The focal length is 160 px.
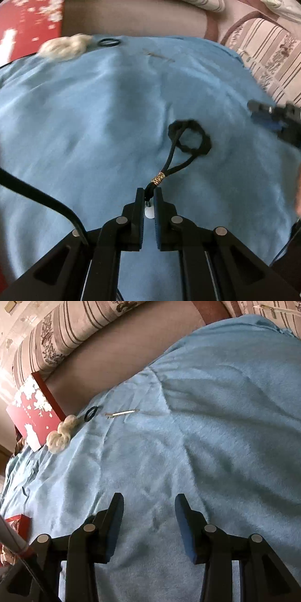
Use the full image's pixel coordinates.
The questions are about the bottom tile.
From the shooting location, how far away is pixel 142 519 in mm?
173

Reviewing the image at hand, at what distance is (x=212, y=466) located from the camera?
0.16 m

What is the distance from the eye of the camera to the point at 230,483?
0.457 feet

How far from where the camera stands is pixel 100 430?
32.6 centimetres

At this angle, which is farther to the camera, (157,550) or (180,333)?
(180,333)

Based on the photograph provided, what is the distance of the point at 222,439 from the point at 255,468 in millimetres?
49

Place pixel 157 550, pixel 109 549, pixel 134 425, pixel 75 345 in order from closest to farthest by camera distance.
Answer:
pixel 109 549 < pixel 157 550 < pixel 134 425 < pixel 75 345

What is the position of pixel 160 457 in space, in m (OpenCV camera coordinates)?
(0.013, 0.007, 0.207)

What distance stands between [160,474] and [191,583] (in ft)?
0.42

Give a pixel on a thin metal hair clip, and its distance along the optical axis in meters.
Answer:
[123,413], 0.316 meters

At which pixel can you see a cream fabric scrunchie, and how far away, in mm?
(61,435), 394 mm

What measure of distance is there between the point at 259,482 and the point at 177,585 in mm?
123

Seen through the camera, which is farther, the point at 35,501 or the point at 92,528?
the point at 35,501

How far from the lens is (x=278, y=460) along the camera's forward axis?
4.62 inches

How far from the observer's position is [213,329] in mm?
312

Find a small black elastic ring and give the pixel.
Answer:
(91,413)

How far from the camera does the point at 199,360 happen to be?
0.28m

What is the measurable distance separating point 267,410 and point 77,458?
0.33 m

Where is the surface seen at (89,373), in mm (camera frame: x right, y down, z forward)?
(-201, -258, 454)

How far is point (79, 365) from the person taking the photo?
1.430ft
